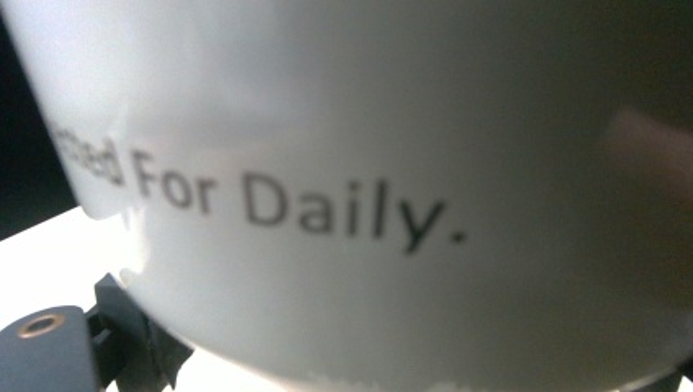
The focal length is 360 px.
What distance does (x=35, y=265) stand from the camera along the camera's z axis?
44.9 centimetres
